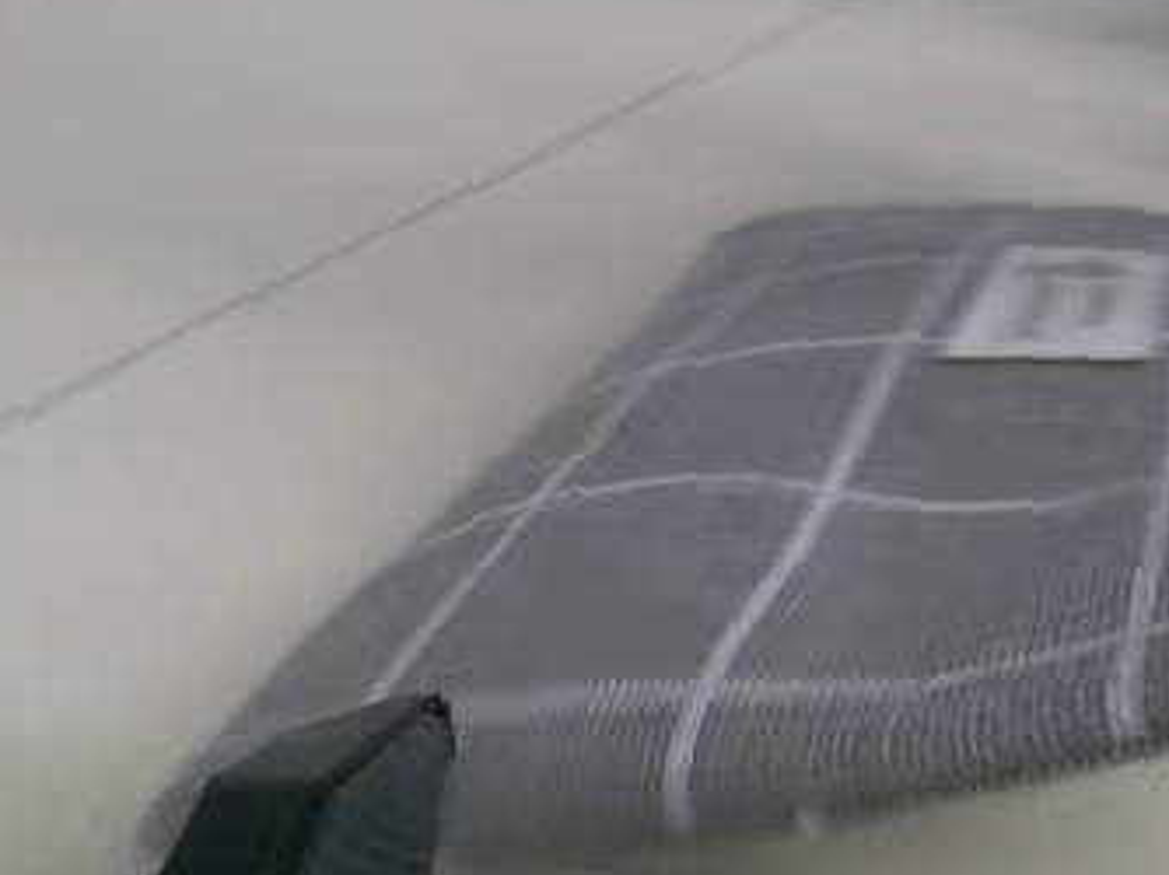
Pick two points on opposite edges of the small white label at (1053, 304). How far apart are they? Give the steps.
True size ≈ 2.8 cm
Endpoints: (972, 302), (1161, 307)
Apparent size = √((1161 - 972)² + (307 - 302)²) = 189 px
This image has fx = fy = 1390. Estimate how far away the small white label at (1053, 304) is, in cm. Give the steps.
Depth = focal length × true size / apparent size = 1390 × 2.8 / 189 = 20.6 cm
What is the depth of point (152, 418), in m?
0.25
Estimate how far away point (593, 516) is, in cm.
17.9
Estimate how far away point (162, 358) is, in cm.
26.5
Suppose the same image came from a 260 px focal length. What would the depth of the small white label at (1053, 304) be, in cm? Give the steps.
Depth = focal length × true size / apparent size = 260 × 2.8 / 189 = 3.9 cm
